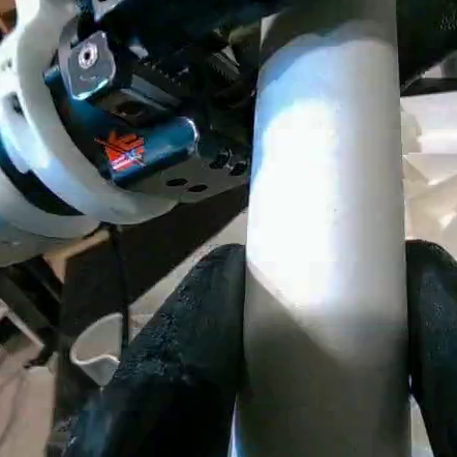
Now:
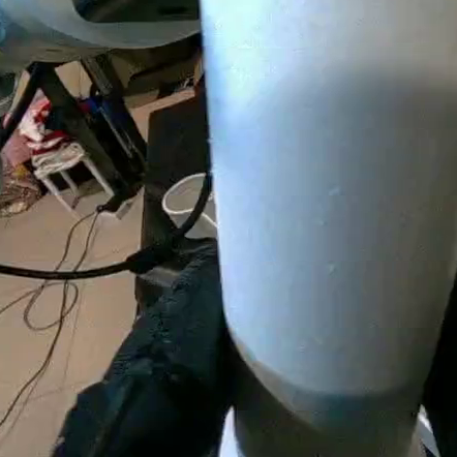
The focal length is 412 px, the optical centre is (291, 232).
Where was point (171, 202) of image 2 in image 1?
[82, 351]
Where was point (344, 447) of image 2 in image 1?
out of view
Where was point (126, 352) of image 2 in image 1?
on the gripper
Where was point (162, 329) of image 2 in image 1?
on the gripper
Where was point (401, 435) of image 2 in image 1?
on the gripper
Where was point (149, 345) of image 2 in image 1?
on the gripper
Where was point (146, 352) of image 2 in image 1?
on the gripper
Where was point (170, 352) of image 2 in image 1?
on the gripper
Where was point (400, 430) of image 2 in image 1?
on the gripper
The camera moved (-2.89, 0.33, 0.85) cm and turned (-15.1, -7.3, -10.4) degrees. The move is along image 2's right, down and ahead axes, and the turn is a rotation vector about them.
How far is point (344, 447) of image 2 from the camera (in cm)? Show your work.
In image 1: out of view, so can't triangulate
Depth by eye: about 7.2 cm
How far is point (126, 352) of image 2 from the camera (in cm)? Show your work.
In image 1: it moves with the camera, so can't triangulate
Depth by eye: about 6.2 cm
